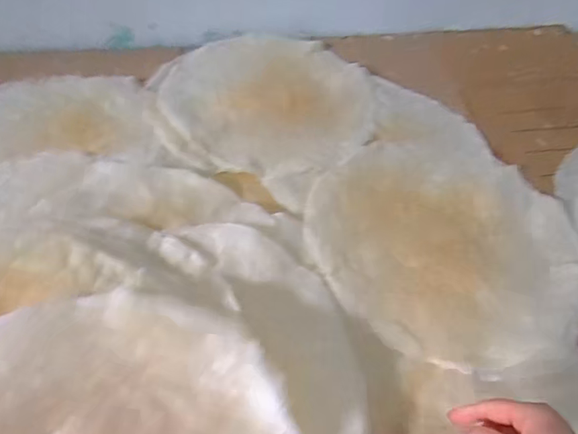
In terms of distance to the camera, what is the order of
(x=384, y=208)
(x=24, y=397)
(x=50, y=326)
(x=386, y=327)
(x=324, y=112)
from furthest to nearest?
(x=324, y=112), (x=384, y=208), (x=386, y=327), (x=50, y=326), (x=24, y=397)

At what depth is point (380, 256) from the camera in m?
0.593

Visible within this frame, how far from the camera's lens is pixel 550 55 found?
0.841 m

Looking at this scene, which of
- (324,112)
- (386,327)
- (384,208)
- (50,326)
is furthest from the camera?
(324,112)

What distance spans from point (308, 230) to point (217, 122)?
0.228m

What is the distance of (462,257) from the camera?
61.1 centimetres

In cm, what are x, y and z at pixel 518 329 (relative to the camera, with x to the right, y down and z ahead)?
(27.0, 13.3, 56.4)

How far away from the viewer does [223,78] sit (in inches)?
29.16

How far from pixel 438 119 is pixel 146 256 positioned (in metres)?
0.496

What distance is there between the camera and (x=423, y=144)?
0.714 meters

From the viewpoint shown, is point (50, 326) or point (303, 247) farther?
point (303, 247)

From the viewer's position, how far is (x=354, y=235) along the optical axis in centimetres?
60.4

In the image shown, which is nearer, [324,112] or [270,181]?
[270,181]

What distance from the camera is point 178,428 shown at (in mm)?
400

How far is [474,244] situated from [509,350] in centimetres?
14.0

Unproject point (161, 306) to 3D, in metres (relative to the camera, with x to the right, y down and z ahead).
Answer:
(-0.129, 0.090, 0.465)

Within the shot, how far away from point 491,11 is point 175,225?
5.333 feet

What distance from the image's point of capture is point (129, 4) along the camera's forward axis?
75.6 cm

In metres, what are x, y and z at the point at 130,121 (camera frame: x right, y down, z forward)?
(-0.232, -0.140, 0.672)

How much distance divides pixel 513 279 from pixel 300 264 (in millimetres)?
271

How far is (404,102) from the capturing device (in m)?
0.753

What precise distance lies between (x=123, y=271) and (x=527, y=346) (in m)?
0.465

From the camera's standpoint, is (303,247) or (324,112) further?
(324,112)
